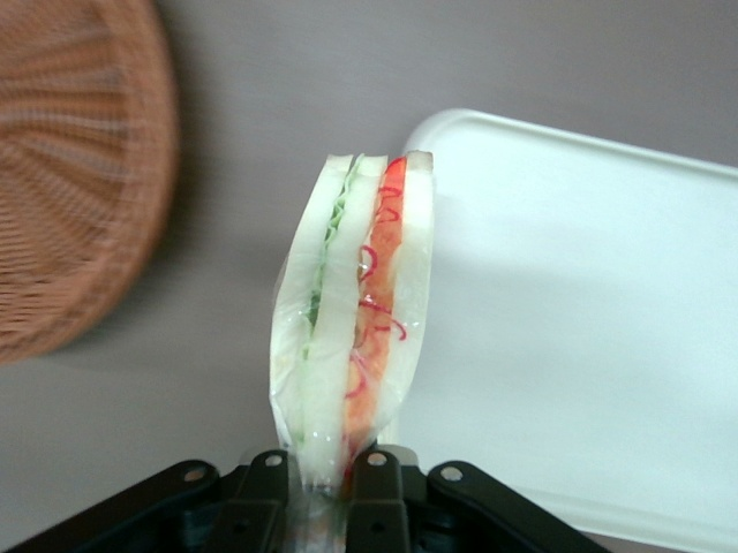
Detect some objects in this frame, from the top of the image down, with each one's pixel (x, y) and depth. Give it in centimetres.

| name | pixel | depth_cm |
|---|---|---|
| brown wicker basket | [88, 123] | 26.2 |
| white plastic tray | [580, 346] | 30.2 |

